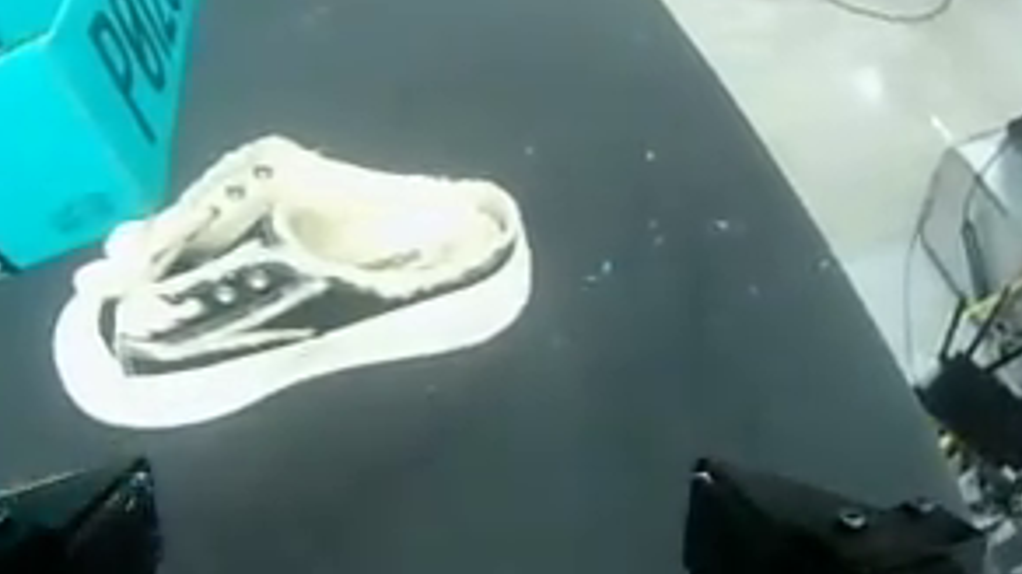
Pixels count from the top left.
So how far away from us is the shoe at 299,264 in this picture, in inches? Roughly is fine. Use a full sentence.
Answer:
The shoe at 299,264 lies at roughly 12 inches from the camera.
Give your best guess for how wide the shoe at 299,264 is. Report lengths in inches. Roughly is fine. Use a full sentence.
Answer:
Side to side, the width of the shoe at 299,264 is about 5 inches.
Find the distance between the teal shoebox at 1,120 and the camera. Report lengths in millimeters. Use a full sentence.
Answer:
The teal shoebox at 1,120 is at a depth of 403 millimeters.
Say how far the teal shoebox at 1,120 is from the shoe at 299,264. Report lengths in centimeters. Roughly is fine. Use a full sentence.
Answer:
The distance separating the teal shoebox at 1,120 and the shoe at 299,264 is roughly 25 centimeters.
